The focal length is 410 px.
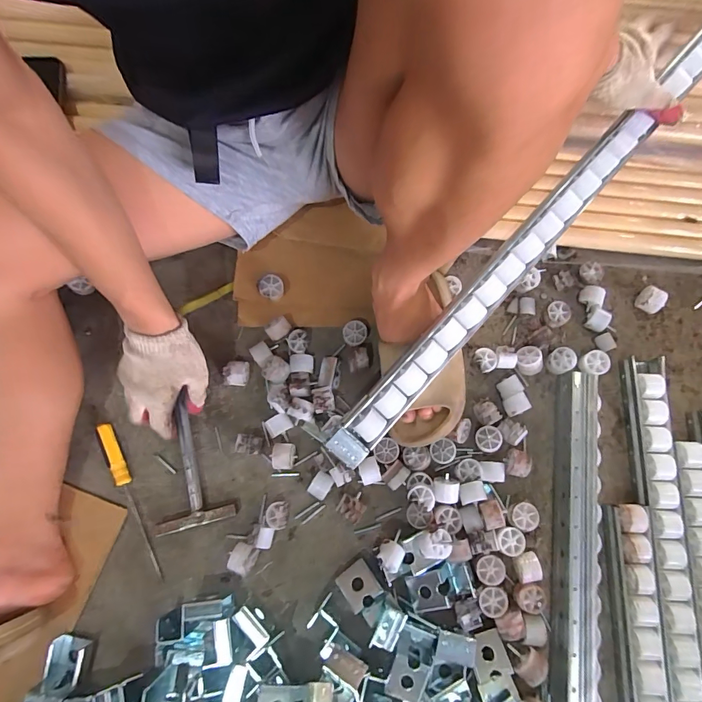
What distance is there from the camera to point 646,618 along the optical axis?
453mm

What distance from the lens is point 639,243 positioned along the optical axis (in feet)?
2.212

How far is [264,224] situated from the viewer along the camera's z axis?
0.567 m

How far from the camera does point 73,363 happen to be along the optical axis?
1.786 feet

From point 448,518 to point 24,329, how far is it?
0.563m

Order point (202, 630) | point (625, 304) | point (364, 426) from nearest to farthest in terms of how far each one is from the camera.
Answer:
point (364, 426)
point (202, 630)
point (625, 304)

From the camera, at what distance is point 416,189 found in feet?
0.968

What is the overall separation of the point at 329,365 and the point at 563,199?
0.369 metres

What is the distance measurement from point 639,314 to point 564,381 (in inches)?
6.79

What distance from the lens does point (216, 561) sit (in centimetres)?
53.1

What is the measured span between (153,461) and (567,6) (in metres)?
0.624

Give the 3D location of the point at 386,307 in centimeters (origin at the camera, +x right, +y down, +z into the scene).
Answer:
(4.6, -5.2, 50.8)

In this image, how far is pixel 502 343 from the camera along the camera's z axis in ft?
1.963

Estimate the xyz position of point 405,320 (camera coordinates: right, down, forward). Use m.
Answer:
(0.070, -0.037, 0.515)

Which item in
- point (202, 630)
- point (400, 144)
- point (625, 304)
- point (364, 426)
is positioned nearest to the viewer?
point (400, 144)

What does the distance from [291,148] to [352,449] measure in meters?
0.345

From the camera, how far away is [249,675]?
46.4 centimetres

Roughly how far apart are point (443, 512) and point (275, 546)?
0.756 feet

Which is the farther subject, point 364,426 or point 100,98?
point 100,98

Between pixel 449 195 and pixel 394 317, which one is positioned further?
pixel 394 317

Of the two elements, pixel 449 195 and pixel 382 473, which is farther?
pixel 382 473

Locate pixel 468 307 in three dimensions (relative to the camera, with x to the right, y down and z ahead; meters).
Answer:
(0.141, -0.050, 0.481)

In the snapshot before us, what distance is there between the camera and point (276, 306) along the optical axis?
615mm
